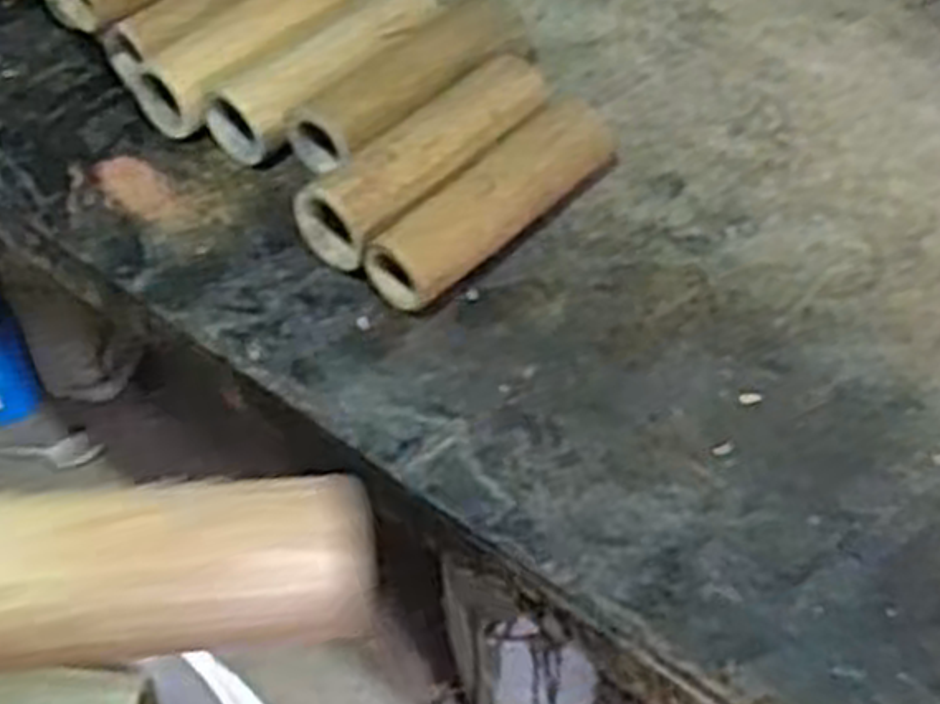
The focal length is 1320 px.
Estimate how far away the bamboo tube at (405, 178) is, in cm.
82.3
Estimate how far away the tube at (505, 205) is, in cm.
79.7
